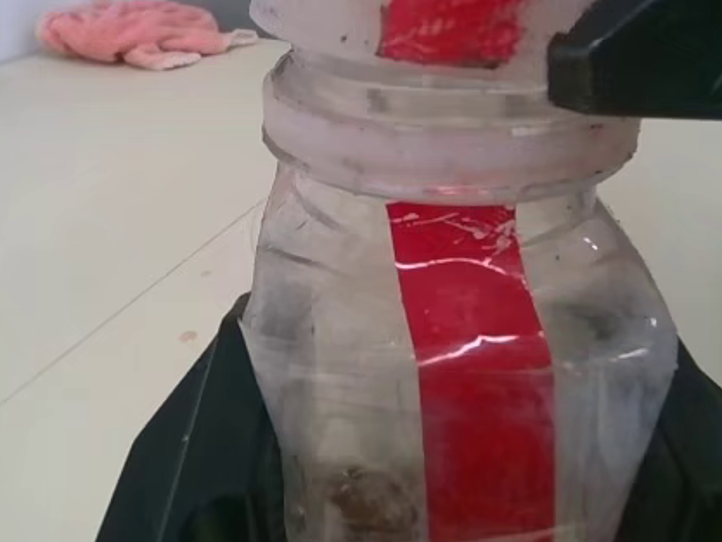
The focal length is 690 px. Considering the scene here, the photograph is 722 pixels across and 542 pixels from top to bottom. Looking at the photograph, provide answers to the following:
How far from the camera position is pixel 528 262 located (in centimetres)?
6.3

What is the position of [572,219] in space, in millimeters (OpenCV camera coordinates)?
(20, -5, 65)

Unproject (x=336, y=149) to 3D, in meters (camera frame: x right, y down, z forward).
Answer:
(-0.002, -0.011, 0.063)

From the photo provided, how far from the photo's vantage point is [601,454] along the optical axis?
2.43 inches

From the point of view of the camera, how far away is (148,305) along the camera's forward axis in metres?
0.318

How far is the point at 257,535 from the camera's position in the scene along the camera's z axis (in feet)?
0.202

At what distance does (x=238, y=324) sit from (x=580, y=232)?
0.038 m

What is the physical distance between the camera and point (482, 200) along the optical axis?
0.061 meters

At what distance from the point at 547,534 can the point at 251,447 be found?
28 millimetres

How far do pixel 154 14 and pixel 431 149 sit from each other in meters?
0.697

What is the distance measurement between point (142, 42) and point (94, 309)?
0.426 m

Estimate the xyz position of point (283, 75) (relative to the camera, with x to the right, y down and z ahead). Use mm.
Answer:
(-8, -19, 66)

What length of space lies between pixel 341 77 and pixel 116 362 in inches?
9.90

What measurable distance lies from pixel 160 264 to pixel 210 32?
0.432m

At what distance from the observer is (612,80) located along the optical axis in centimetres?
5.5

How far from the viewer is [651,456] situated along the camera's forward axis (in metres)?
0.063

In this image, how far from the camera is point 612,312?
0.063 m

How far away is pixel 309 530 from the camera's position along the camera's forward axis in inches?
2.70
